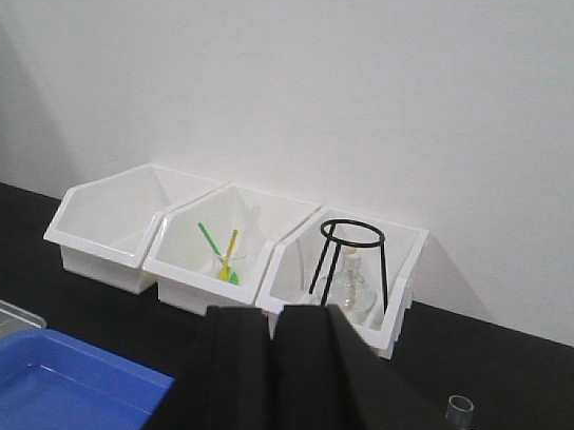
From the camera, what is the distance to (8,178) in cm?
102.5

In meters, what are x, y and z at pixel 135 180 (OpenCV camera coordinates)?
(-0.245, -0.055, 0.833)

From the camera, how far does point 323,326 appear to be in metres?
0.107

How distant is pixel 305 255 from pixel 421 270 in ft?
0.588

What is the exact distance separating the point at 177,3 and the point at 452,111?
0.433m

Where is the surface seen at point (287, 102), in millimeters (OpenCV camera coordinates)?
(0, -166, 764)

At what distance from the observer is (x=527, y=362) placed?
0.668m

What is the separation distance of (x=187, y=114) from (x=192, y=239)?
0.224m

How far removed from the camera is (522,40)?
0.636m

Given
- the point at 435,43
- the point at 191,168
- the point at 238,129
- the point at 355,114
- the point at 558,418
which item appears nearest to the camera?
the point at 558,418

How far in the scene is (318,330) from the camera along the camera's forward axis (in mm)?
105

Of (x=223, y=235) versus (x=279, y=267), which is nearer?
(x=279, y=267)

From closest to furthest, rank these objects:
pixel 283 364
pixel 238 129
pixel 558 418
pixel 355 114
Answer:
pixel 283 364, pixel 558 418, pixel 355 114, pixel 238 129

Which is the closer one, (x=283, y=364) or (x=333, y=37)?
(x=283, y=364)

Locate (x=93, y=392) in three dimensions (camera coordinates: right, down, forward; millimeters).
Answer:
(-190, 174, 511)

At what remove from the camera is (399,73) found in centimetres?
69.6

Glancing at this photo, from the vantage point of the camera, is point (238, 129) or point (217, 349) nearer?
point (217, 349)

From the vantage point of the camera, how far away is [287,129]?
0.776 m

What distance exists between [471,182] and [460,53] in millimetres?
168

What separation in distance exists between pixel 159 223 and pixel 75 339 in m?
0.186

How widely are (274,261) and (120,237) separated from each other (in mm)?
330

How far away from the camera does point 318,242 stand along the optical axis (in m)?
0.735

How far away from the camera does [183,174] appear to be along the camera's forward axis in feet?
2.819
